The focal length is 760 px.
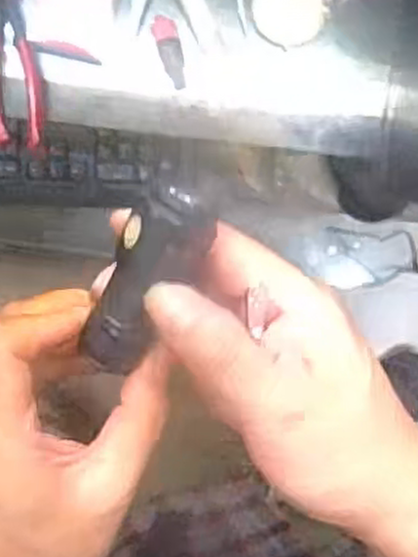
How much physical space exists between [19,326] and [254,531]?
357mm

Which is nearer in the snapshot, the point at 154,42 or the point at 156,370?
the point at 156,370

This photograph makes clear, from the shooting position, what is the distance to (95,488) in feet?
1.00

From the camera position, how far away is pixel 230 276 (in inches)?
11.86

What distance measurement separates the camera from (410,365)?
1434 mm

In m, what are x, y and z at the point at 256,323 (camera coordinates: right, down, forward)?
(0.019, 0.018, 0.307)

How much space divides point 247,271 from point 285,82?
1.032 ft

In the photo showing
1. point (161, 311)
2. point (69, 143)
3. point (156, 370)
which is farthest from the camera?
point (69, 143)

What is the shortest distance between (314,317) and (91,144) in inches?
17.17

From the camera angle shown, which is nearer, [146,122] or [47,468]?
[47,468]

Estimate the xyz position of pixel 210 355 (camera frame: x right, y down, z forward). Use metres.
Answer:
(0.000, 0.028, 0.279)

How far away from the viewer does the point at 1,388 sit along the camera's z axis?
0.900 ft

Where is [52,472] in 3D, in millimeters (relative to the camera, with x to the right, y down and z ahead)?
(-61, 75, 294)

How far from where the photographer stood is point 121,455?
0.31 meters

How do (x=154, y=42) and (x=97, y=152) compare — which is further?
(x=97, y=152)

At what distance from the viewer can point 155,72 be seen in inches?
22.41

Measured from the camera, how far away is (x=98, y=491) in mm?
306

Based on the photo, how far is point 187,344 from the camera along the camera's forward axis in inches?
10.99

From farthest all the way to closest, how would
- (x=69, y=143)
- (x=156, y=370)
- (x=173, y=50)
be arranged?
1. (x=69, y=143)
2. (x=173, y=50)
3. (x=156, y=370)

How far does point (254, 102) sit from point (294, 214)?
17.6 cm

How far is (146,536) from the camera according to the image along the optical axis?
0.57 m

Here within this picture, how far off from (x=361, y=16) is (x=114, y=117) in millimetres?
198

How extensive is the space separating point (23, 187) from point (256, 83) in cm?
24.8
